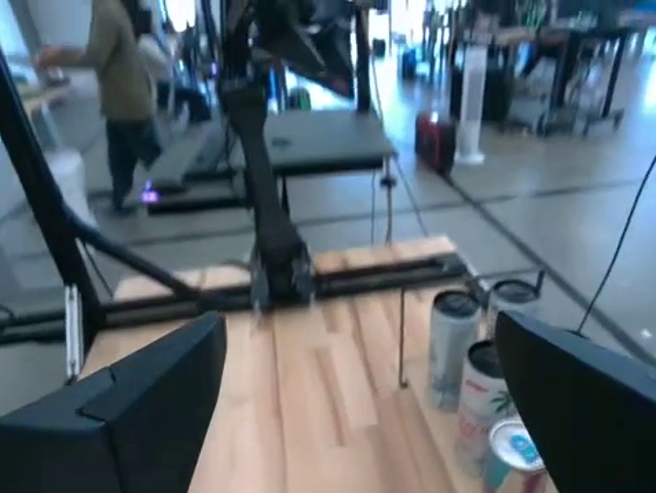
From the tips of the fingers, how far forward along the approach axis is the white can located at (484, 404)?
Around 267mm

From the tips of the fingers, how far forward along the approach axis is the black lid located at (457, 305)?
Around 378mm

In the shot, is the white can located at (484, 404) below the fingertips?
Yes

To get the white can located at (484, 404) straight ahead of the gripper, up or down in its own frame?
Down

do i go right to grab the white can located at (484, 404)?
Yes

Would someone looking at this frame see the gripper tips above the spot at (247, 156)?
No

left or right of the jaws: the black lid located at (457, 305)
Right

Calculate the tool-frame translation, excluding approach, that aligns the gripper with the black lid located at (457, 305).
Right 147mm / down 190mm

